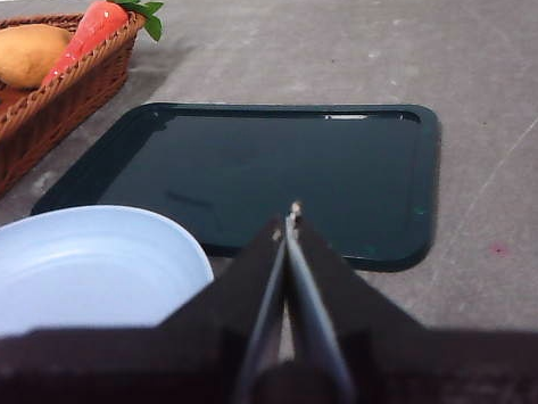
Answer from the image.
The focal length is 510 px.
(1) Current distance from fingertips to the dark green tray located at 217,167?
(A) 16.9 cm
(B) 38.1 cm
(C) 25.4 cm
(D) 57.2 cm
Solution: (C)
(2) Is the plate located at 104,264 leftward or rightward of the gripper?
(A) left
(B) right
Solution: (A)
(3) Do the fingers need to come up or go down in the wrist cam's view to aim at the plate located at 104,264?
(A) down
(B) up
Solution: (A)
(4) Going 8 cm along the direction the fingers point: short of the plate located at 104,264 still?
(A) No
(B) Yes
Solution: (B)
